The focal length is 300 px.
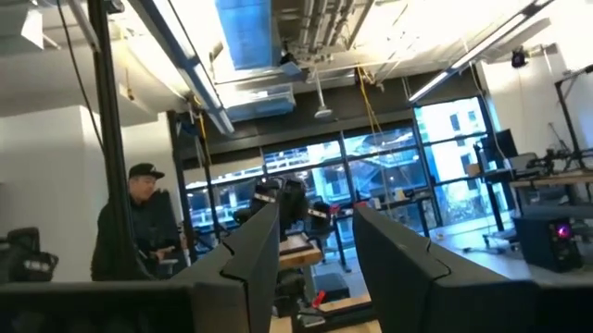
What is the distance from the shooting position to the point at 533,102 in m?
4.289

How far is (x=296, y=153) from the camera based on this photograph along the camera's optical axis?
5.050 m

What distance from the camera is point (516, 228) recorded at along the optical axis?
3450mm

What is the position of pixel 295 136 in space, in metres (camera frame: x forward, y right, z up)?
(5.072, 0.014, 0.477)

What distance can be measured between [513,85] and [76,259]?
20.512 ft

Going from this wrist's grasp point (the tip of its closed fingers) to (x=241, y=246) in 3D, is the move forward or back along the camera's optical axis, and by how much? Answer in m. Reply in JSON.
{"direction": "back", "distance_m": 0.038}

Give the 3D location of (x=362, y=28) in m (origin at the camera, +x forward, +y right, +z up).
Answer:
(3.637, 0.831, 1.659)

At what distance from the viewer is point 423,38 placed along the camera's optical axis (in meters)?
4.044

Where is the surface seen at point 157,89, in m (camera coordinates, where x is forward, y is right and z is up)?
(3.834, -1.742, 0.967)

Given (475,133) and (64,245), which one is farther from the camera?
(475,133)

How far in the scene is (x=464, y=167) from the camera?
488.1 centimetres

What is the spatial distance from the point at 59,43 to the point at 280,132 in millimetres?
3079

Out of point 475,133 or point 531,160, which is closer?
point 531,160

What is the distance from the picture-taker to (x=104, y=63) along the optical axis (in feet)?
2.458

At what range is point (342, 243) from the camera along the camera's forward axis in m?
4.788

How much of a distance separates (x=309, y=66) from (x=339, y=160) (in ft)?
5.548

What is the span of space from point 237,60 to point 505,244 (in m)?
4.172

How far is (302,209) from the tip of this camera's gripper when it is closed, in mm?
534

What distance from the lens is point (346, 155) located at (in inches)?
197.23

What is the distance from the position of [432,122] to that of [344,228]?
2287mm

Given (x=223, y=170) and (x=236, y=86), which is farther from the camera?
(x=223, y=170)

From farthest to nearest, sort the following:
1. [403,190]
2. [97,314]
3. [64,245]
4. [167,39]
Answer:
[403,190] > [64,245] > [167,39] > [97,314]

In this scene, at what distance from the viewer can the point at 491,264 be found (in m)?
3.508

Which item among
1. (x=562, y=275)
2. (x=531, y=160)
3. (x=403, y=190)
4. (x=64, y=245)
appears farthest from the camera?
(x=403, y=190)

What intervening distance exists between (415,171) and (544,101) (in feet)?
6.486

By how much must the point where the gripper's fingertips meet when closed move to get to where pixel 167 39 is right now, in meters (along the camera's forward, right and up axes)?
(1.981, -0.898, 0.896)

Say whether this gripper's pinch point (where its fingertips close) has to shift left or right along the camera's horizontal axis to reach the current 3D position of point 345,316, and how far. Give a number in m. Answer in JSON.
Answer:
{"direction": "right", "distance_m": 0.118}
